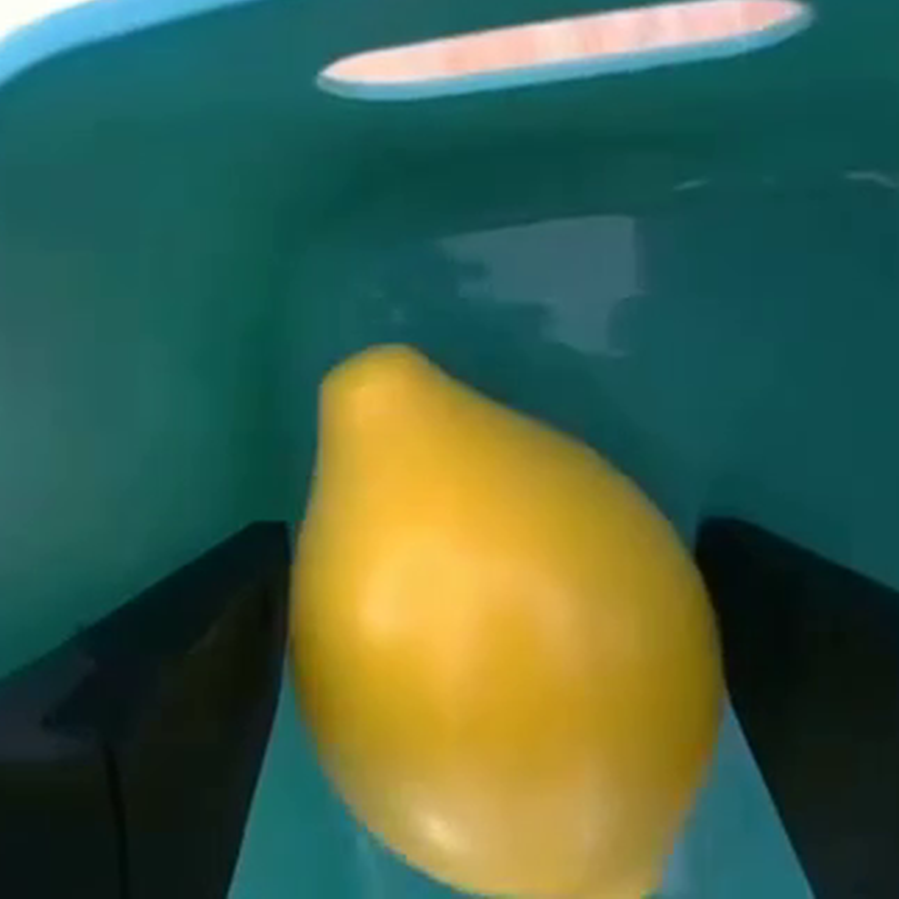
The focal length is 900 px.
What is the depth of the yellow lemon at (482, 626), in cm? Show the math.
Physical size ≈ 4.3 cm
Edge pixels: (289, 595), (720, 666)
Apparent size = sqrt((720 - 289)^2 + (666 - 595)^2) = 437 px
Depth = focal length * physical size / apparent size = 900 * 4.3 / 437 = 8.9 cm
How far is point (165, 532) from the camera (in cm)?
9.8
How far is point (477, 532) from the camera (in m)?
0.083
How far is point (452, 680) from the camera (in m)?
0.081
